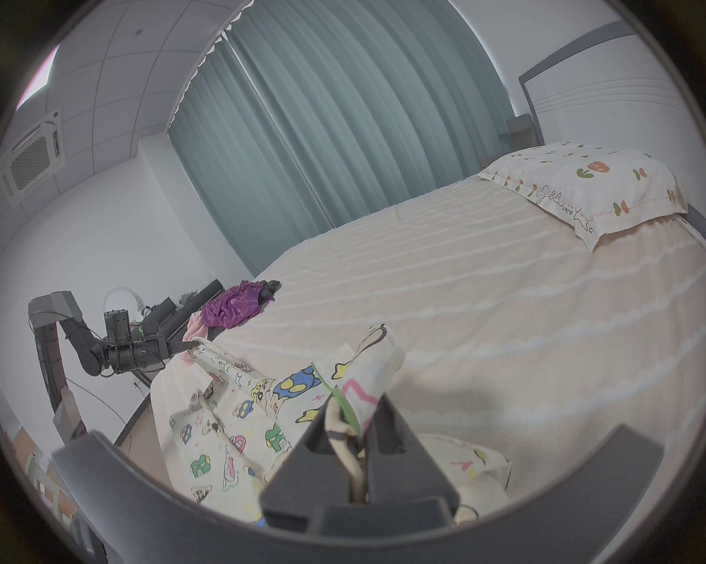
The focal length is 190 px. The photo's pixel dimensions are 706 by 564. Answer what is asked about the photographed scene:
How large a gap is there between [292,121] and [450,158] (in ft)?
4.084

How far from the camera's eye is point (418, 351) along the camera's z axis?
0.220 m

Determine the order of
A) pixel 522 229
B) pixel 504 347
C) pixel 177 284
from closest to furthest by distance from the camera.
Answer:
1. pixel 504 347
2. pixel 522 229
3. pixel 177 284

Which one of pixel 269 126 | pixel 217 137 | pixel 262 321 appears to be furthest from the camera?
pixel 217 137

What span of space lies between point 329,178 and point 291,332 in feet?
4.574

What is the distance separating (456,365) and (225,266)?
9.403ft

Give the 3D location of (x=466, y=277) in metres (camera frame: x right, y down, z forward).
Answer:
(0.190, -0.009, 0.291)

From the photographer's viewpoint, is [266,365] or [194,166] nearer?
[266,365]

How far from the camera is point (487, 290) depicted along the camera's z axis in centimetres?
24.3

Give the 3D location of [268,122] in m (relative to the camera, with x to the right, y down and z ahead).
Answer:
(-0.727, -1.374, 1.254)

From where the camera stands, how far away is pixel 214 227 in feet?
7.261

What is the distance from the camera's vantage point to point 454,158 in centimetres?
105.6

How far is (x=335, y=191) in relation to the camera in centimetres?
147.5

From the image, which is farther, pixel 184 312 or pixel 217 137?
pixel 184 312

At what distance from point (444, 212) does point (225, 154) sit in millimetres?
2226

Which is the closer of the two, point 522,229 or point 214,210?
point 522,229

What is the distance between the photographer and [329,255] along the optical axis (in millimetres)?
818

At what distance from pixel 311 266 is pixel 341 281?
333 mm

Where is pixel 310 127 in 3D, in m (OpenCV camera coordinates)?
(-0.328, -1.203, 1.213)

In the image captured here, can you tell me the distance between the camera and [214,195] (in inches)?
76.12

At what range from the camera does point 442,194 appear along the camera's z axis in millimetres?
801

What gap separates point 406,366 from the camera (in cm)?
21.0

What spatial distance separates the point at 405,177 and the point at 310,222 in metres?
0.937
